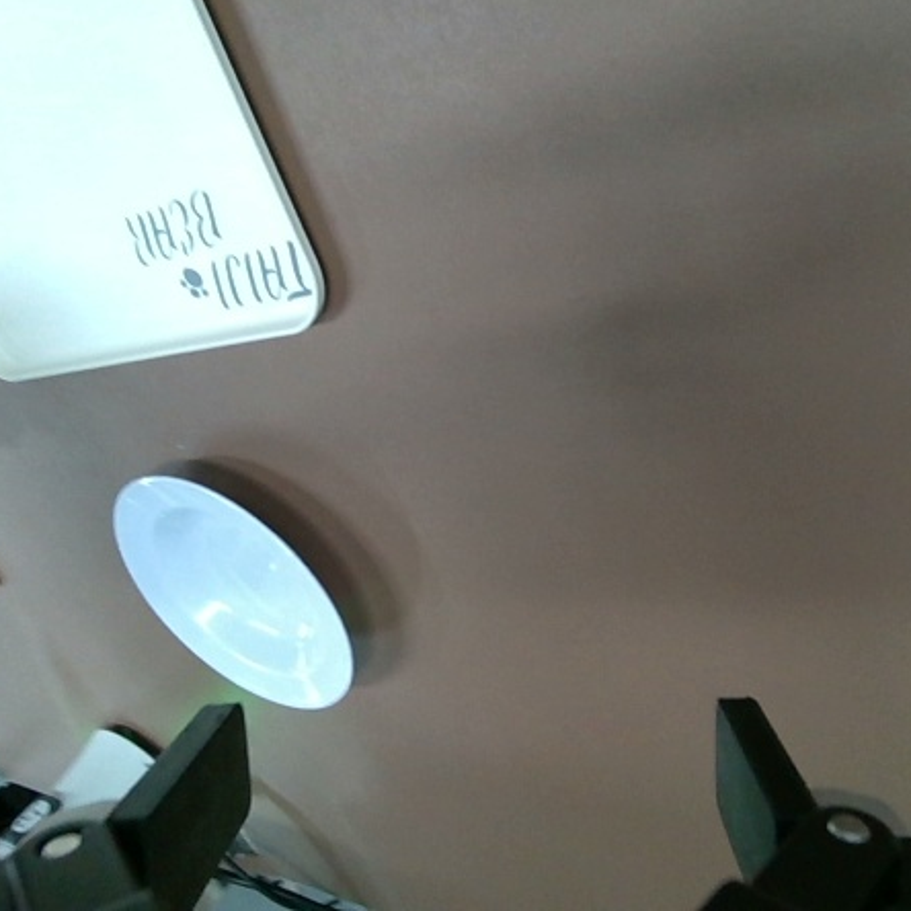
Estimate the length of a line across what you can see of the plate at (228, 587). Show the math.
Actual size: about 21.7 cm
Opposite edges: (128, 486), (341, 699)
Size in the image = sqrt((341 - 128)^2 + (699 - 486)^2) = 301 px
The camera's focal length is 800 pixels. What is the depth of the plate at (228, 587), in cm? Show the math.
Distance = focal length * actual size / size in the image = 800 * 21.7 / 301 = 57.7 cm
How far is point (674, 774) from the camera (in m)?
0.517
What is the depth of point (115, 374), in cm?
56.2
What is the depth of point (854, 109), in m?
0.276
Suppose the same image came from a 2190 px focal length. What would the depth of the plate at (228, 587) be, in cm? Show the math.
Distance = focal length * actual size / size in the image = 2190 * 21.7 / 301 = 157.9 cm
